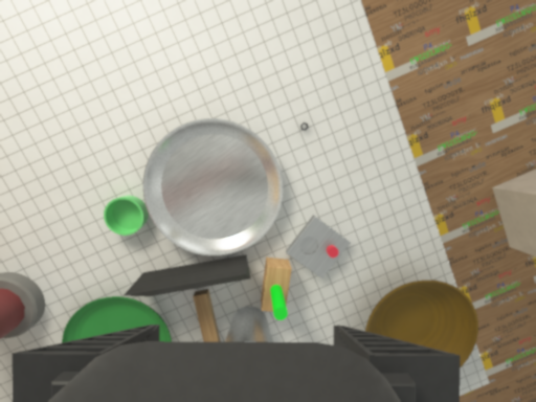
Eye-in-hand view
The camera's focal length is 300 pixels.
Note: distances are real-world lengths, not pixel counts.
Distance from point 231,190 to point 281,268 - 126 millimeters
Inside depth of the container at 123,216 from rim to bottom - 19 millimeters
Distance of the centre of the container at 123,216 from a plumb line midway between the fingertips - 164 millimeters
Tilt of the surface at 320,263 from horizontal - 0°
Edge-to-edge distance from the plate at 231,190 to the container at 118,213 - 6 millimeters
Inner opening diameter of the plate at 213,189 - 180 millimeters
